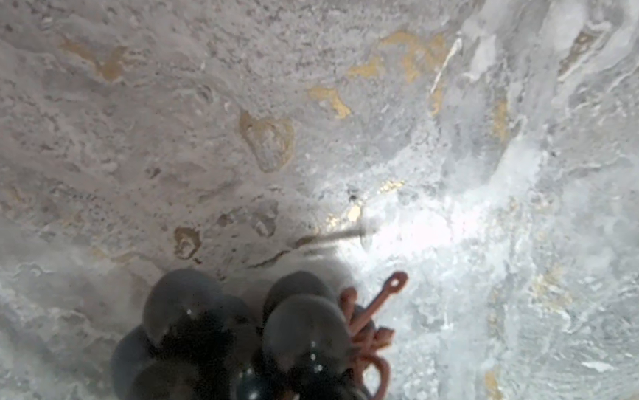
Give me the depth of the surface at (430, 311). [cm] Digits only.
15.6
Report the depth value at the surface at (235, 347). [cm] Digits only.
10.8
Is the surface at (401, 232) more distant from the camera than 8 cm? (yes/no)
Yes.
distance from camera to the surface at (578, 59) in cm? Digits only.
13.4
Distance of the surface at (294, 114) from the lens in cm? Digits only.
12.6
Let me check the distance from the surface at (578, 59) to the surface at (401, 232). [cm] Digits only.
6.7
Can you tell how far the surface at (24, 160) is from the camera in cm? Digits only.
11.9
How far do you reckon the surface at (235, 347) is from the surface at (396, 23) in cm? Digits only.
8.1
